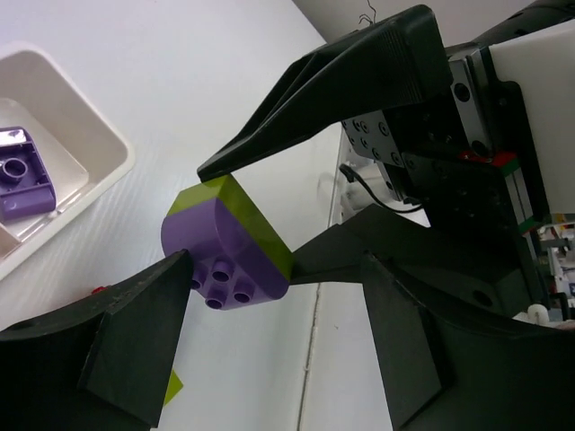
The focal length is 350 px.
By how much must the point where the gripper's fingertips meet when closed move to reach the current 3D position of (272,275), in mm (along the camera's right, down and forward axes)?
(-2, 10, 21)

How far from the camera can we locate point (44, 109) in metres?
0.250

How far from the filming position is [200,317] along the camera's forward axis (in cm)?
33.4

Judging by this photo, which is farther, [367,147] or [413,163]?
[367,147]

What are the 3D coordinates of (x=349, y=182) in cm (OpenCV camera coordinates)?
(9.0, -5.1, 54.7)

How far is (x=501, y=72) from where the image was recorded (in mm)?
103

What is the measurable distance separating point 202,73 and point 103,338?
0.369m

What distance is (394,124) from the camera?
14.7 cm

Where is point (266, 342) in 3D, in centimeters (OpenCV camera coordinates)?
(-2.7, 14.0, 38.7)

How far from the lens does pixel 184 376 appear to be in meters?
0.311

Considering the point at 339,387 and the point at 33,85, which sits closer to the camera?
the point at 33,85

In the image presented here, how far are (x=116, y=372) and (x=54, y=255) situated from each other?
8.44 inches

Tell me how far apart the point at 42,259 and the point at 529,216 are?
0.960 ft

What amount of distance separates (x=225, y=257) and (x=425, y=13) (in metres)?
0.110

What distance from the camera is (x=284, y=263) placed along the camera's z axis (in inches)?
7.20

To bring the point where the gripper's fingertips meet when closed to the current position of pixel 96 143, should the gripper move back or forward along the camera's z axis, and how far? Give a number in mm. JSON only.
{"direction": "forward", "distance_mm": 107}

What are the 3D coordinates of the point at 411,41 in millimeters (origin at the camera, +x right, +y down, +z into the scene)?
(31, -45, 90)

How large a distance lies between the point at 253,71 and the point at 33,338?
448 mm

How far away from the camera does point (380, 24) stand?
0.099 metres

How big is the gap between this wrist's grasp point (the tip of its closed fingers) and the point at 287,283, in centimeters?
3.4

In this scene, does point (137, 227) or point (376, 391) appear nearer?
point (137, 227)

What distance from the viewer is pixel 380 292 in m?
0.121

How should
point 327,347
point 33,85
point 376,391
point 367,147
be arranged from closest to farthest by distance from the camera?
point 367,147 → point 33,85 → point 327,347 → point 376,391

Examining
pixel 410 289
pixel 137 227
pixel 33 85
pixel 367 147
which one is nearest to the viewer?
pixel 410 289

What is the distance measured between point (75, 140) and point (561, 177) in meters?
0.293

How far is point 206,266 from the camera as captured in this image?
15.3cm

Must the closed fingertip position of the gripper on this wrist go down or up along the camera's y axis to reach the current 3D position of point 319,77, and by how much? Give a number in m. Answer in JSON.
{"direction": "up", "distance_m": 0.066}
